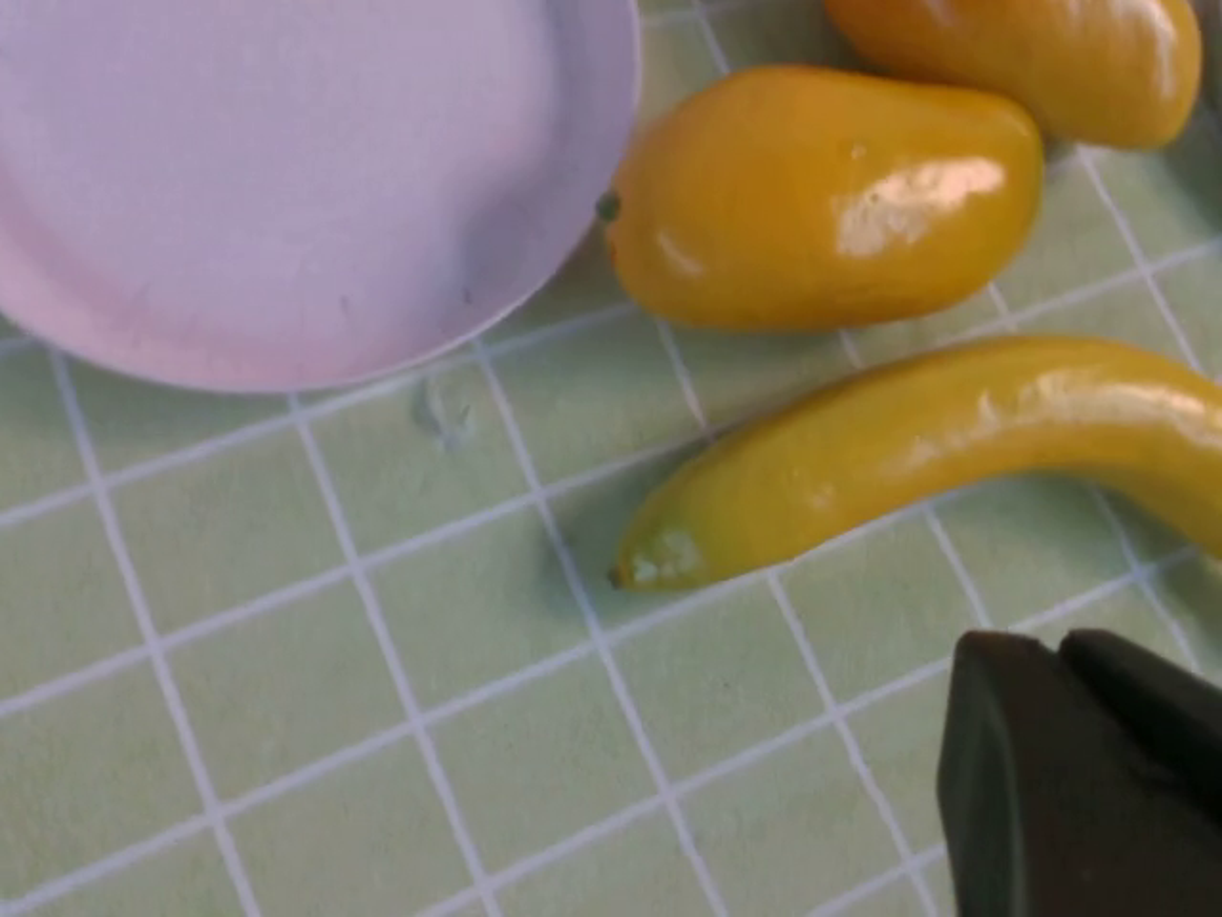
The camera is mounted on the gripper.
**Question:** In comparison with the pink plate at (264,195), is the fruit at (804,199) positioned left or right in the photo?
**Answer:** right

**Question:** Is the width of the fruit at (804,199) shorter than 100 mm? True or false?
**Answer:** true

